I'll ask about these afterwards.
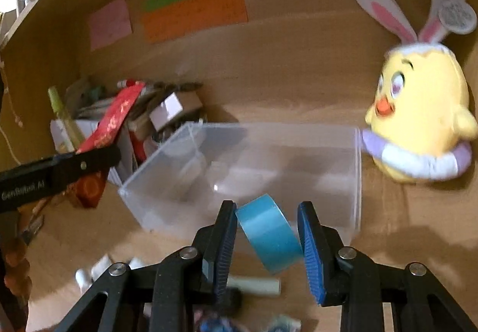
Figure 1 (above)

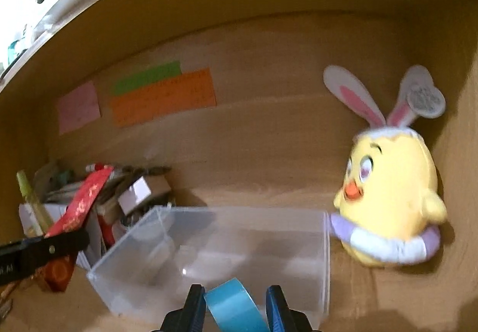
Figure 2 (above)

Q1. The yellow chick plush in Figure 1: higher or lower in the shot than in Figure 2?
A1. higher

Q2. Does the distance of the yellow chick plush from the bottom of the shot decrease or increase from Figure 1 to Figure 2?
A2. decrease

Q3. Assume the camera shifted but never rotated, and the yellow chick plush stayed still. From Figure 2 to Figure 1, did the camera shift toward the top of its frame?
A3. no

